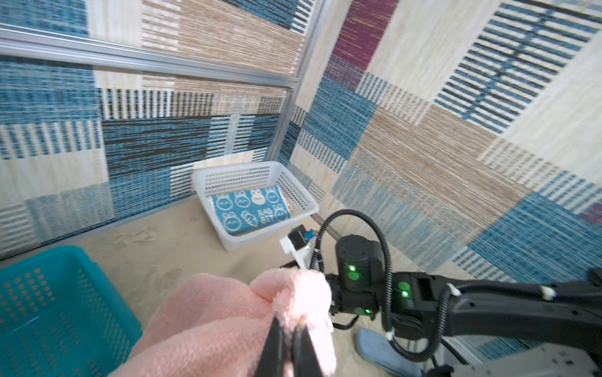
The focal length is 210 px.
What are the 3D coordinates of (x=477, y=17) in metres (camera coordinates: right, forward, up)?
(0.413, 0.458, 0.334)

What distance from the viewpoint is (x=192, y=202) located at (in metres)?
0.668

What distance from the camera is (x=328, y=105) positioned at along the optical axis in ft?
2.392

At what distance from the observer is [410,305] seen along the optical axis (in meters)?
0.306

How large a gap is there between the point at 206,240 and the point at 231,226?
0.248 ft

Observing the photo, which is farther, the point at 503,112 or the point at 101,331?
the point at 503,112

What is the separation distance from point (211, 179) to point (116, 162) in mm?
238

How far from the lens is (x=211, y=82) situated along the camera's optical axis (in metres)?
0.547

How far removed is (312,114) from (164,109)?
0.476 metres

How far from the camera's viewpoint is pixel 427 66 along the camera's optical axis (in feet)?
1.746

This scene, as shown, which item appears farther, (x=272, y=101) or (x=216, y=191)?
(x=272, y=101)

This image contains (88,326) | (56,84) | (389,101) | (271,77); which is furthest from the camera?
(271,77)

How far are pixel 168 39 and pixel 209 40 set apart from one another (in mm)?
89

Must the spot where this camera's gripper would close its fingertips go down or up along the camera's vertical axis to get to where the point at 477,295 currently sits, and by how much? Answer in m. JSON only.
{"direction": "down", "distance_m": 0.097}

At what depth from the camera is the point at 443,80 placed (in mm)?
520

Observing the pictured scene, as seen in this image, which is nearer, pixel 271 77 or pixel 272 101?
pixel 271 77

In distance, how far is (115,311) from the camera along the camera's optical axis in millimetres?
324

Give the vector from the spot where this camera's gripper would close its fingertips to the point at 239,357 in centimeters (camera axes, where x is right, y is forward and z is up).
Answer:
(-1.8, -1.3, -1.2)

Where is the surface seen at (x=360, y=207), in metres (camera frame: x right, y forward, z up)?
(0.255, 0.748, -0.083)

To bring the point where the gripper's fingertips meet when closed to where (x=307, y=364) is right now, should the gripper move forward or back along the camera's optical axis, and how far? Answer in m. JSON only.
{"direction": "back", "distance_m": 0.032}

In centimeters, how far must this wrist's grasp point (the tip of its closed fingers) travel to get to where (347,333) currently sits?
55.9

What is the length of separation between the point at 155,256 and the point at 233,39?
1.730ft

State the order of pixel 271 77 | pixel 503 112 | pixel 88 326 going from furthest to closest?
pixel 271 77, pixel 503 112, pixel 88 326

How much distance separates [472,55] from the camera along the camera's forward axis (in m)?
0.477

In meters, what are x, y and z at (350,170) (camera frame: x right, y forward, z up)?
(0.214, 0.740, 0.037)

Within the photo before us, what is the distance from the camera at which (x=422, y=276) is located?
339 millimetres

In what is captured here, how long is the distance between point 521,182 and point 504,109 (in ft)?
0.521
